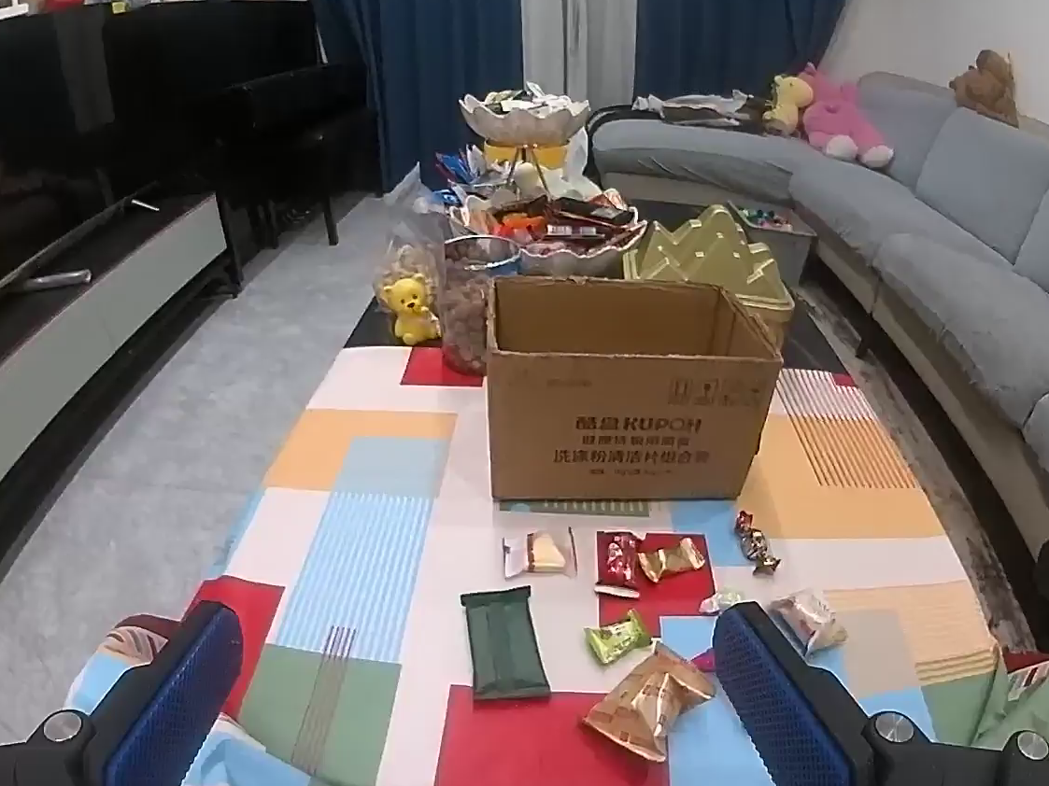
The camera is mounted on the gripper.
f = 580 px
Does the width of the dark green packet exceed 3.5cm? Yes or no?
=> yes
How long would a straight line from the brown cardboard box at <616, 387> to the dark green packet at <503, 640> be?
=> ~20.4cm
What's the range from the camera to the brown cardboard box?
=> ~42.2cm
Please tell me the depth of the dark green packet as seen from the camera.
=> ~39.6cm
